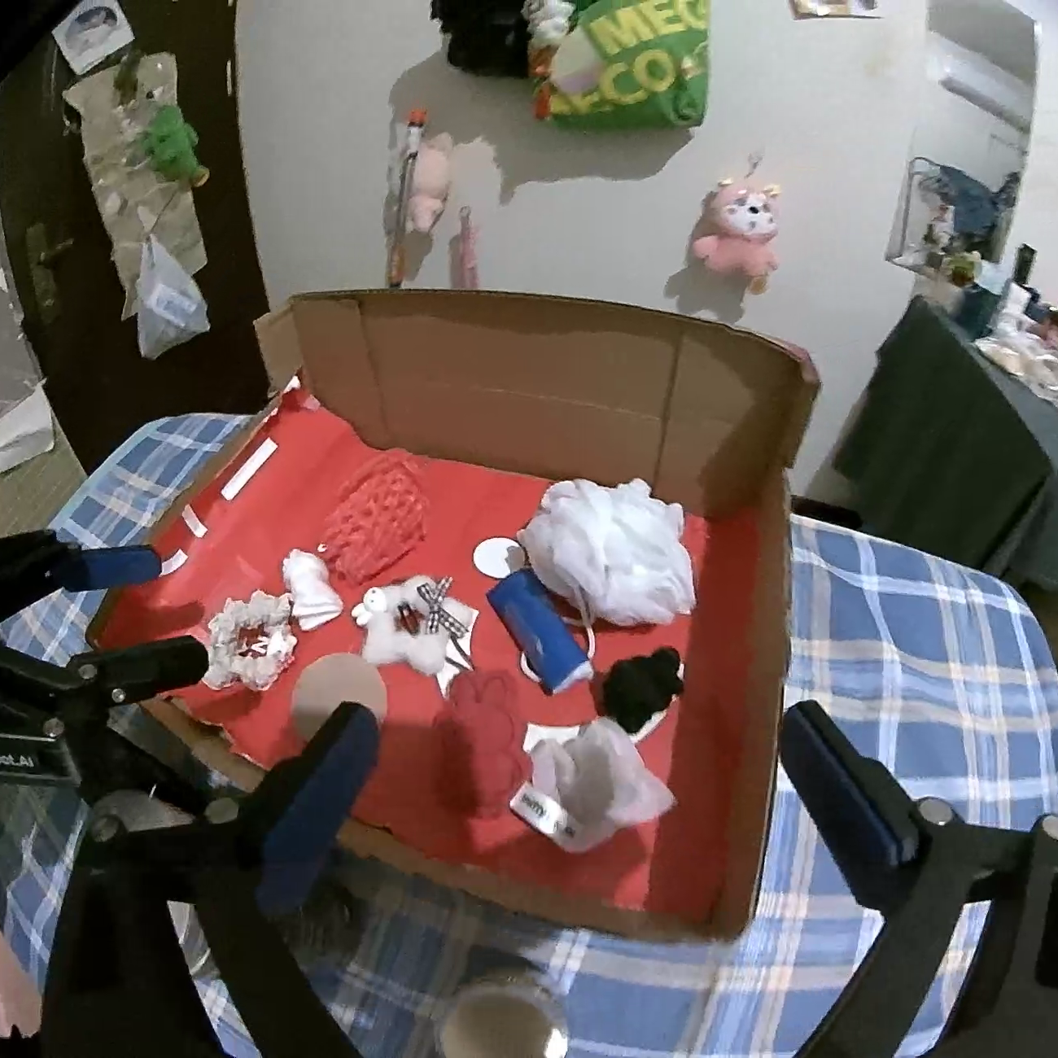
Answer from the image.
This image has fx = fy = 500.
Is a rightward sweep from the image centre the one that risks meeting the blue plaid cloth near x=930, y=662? yes
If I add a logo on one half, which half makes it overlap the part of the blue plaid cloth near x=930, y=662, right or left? right
